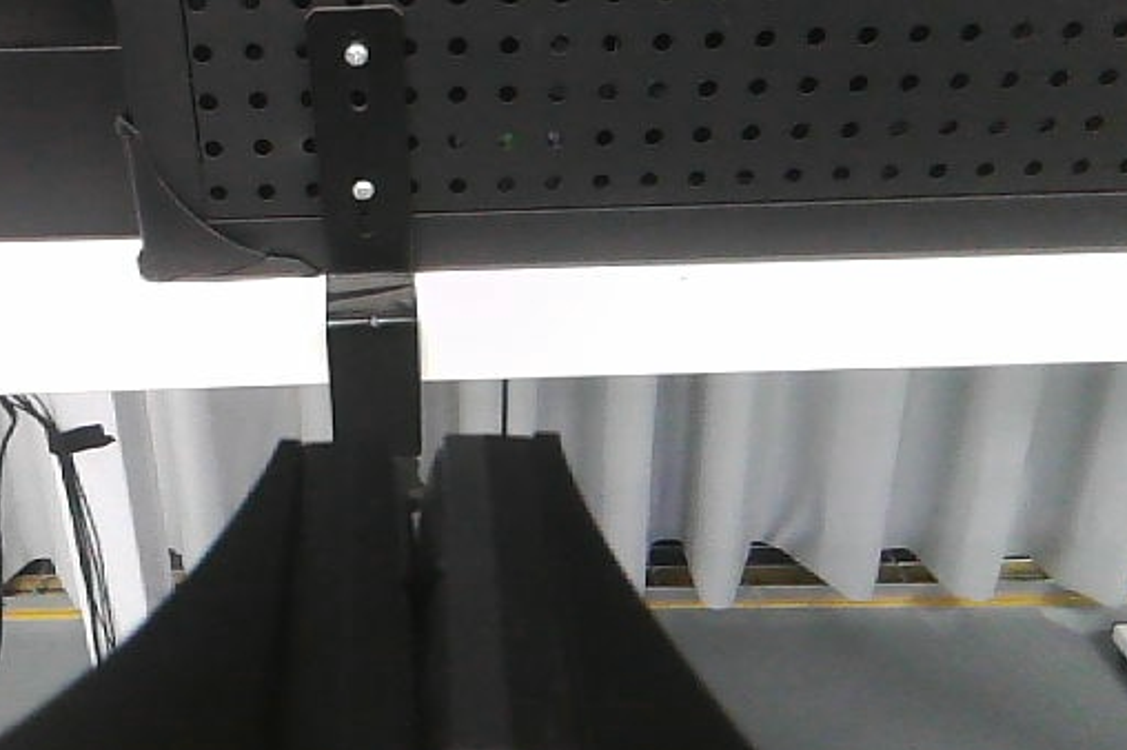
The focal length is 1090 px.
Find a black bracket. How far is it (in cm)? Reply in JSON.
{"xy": [356, 43], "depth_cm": 33.6}
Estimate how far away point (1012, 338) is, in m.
0.364
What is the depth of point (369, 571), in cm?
9.1
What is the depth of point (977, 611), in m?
1.359
